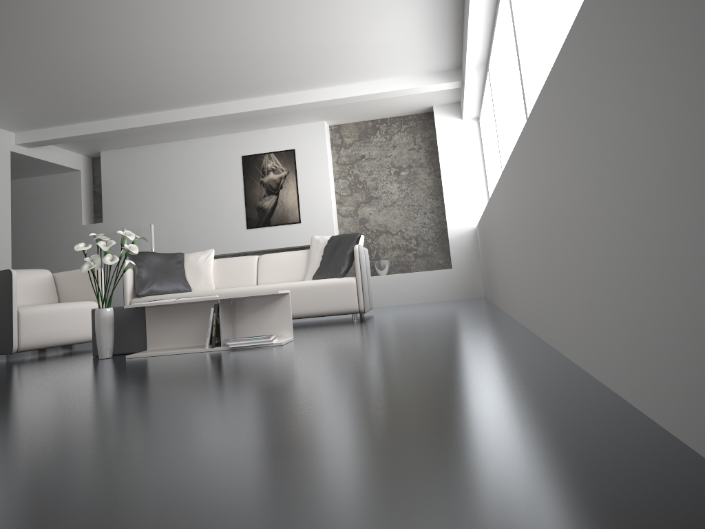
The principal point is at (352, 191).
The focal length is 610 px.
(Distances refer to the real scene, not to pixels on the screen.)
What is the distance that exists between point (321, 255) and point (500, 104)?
224 centimetres

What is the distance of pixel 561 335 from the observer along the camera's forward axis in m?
2.12

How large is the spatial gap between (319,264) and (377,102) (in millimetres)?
2494

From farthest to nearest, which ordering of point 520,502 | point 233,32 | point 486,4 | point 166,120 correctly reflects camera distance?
1. point 166,120
2. point 233,32
3. point 486,4
4. point 520,502

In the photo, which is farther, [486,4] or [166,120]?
[166,120]

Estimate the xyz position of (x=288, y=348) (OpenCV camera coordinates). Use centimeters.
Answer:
(-35, 86, 334)

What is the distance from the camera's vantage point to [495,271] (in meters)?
5.07

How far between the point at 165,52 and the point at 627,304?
4.94 meters

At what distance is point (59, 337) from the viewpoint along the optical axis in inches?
182

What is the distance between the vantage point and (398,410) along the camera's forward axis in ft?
4.86

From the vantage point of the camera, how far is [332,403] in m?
1.65

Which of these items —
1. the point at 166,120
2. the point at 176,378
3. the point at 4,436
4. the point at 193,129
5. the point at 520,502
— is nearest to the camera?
the point at 520,502

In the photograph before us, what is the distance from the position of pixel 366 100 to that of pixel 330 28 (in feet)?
5.71

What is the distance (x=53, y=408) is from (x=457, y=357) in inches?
56.3

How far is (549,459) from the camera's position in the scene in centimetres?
100

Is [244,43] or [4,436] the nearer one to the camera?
[4,436]

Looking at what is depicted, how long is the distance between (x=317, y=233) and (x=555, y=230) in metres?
6.06

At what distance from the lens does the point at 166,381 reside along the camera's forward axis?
2.42m

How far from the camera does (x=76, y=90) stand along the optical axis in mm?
6122

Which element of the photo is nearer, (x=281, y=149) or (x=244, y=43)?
(x=244, y=43)

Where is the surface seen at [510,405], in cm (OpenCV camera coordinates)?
(37, 50, 142)

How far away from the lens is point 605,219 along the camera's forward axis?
53.0 inches

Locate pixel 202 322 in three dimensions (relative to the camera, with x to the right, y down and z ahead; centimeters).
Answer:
(-97, 84, 391)
